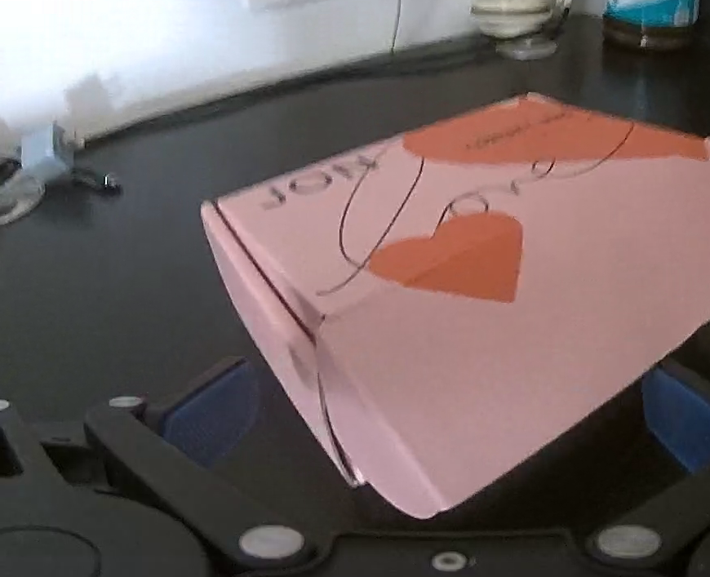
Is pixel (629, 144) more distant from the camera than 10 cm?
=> Yes
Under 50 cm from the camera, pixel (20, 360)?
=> Yes
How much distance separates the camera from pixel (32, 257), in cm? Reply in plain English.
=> The camera sees pixel (32, 257) at a depth of 34.0 cm.
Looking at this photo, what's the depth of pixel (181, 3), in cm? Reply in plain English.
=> Looking through the camera, pixel (181, 3) is about 48.1 cm away.
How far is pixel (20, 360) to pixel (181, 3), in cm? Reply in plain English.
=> In the real scene, pixel (20, 360) and pixel (181, 3) are separated by 35.3 cm, point to point.
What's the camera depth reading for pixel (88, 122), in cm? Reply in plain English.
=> Seen from the camera, pixel (88, 122) lies at a depth of 49.9 cm.
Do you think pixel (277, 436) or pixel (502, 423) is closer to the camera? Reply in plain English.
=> Of pixel (277, 436) and pixel (502, 423), nearest the camera position is pixel (502, 423).
